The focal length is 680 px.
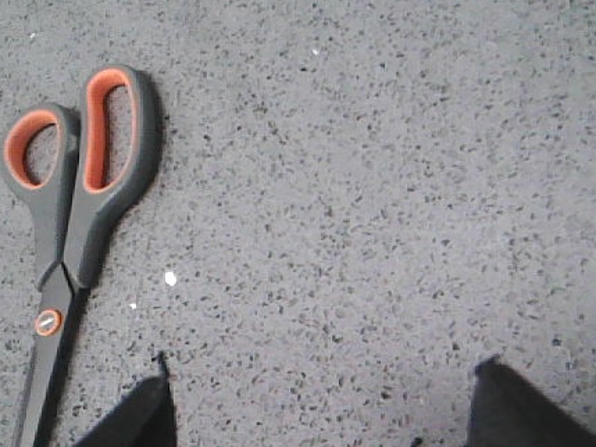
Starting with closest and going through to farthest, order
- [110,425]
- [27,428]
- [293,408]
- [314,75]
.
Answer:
[110,425] < [293,408] < [27,428] < [314,75]

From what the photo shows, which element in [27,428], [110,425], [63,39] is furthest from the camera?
[63,39]

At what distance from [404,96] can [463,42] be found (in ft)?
0.104

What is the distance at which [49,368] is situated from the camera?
26.4cm

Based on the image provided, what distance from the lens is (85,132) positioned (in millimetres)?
308

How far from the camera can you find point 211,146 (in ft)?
0.959

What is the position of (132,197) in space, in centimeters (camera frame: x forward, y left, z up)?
(28.9, 6.9, 1.1)

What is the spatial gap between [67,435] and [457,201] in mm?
168

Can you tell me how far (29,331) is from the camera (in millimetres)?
285

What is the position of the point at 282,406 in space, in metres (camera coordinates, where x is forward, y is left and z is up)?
(0.232, 0.005, -0.062)

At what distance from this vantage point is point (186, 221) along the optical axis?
280 millimetres

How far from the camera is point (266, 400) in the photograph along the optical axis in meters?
0.235

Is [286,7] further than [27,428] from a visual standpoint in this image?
Yes

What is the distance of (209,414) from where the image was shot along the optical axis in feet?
0.789

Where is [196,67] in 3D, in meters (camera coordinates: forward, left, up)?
(0.316, 0.046, 0.071)

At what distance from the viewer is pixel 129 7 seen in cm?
35.0

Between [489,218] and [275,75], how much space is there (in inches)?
4.60

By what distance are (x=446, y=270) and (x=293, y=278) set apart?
5.6 cm

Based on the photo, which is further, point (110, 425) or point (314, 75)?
point (314, 75)

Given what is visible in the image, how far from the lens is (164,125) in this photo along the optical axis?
12.11 inches

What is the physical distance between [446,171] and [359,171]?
1.33 inches

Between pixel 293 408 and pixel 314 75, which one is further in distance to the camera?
pixel 314 75

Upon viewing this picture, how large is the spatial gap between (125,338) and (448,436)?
12.9 cm
